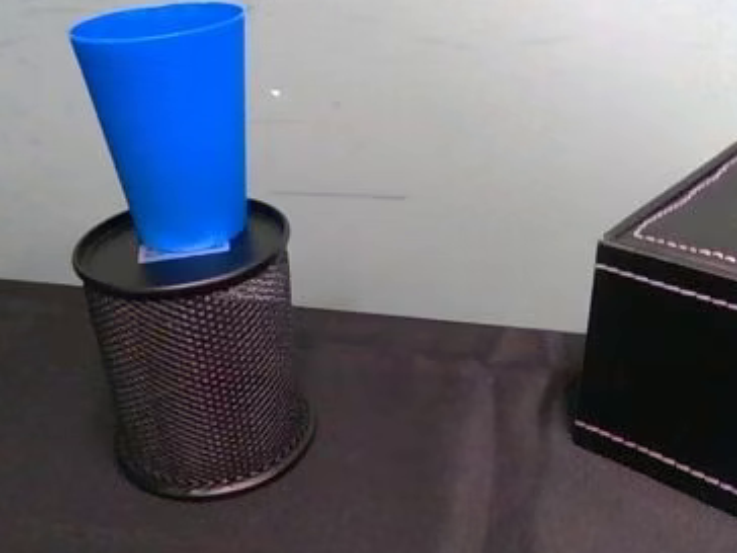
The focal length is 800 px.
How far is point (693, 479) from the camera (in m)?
0.30
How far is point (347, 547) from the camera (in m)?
0.30
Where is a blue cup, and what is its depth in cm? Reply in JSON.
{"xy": [160, 65], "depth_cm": 26.1}
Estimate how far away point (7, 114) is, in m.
0.78
